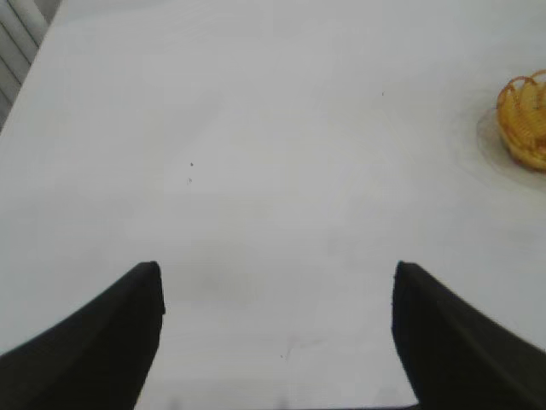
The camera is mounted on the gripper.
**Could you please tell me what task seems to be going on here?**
A gripper is held over a mostly empty white table, perhaps about to pick something up, though the exact task isn't clear.

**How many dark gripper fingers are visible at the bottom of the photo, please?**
Two

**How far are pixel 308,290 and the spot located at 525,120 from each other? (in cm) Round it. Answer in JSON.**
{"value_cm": 26}

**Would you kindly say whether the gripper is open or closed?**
Open

